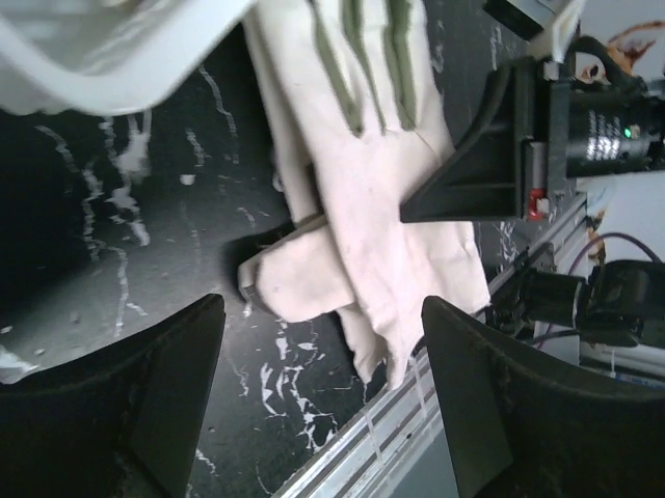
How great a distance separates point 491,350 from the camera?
3.62 inches

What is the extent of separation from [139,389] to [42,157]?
11.4cm

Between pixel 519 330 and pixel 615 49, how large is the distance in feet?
1.502

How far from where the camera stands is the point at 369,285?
9.82 inches

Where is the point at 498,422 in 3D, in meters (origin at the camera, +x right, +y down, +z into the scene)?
(0.036, 0.036, 0.084)

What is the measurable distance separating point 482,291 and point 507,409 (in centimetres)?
26.1

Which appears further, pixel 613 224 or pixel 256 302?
pixel 613 224

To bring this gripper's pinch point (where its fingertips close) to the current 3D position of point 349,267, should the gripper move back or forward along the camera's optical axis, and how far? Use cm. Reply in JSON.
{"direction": "forward", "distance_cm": 8.4}

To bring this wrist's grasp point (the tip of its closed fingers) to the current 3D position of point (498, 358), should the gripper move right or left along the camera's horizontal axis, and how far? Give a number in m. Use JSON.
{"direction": "right", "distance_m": 0.038}

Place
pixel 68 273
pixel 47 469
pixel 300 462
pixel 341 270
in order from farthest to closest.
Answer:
pixel 300 462 > pixel 341 270 > pixel 68 273 > pixel 47 469

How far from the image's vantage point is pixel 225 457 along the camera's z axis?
22.2 centimetres

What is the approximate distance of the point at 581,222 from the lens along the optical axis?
0.687 meters

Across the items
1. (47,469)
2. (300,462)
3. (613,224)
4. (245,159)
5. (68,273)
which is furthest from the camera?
(613,224)

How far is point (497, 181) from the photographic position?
0.889ft

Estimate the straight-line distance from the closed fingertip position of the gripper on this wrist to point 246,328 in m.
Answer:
0.088

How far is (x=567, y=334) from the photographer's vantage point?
463 mm

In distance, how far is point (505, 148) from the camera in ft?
0.873

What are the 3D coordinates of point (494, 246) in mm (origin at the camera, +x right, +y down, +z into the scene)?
(185, -7, 442)

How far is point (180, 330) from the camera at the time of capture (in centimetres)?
10.6

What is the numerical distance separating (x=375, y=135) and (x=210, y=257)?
12.7cm

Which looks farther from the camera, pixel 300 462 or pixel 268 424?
pixel 300 462

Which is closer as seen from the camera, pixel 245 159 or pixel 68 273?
pixel 68 273

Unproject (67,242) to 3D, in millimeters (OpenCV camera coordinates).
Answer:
(-101, -4, 158)

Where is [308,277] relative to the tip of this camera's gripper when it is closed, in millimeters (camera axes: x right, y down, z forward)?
(-8, -5, 74)

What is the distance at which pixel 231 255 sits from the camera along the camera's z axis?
0.212m

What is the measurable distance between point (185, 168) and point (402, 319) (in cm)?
17.2

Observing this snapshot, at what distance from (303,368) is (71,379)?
0.642 feet
